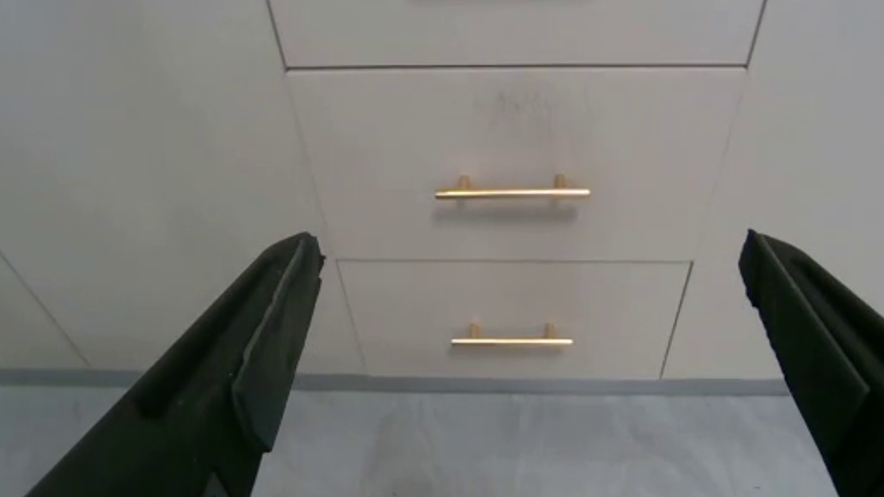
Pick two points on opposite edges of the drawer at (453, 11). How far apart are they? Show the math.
Actual size ≈ 37.8 cm
Opposite edges: (273, 11), (759, 11)
Size in pixels = 759 − 273 = 486 px
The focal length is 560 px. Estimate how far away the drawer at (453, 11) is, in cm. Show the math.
Distance from the camera = focal length × actual size ÷ size in pixels = 560 × 37.8 ÷ 486 = 43.6 cm
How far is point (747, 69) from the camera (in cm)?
45.5
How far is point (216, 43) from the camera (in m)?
0.457
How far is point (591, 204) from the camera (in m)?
0.548
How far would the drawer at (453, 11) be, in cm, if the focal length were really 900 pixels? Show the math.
Distance from the camera = focal length × actual size ÷ size in pixels = 900 × 37.8 ÷ 486 = 70.0 cm
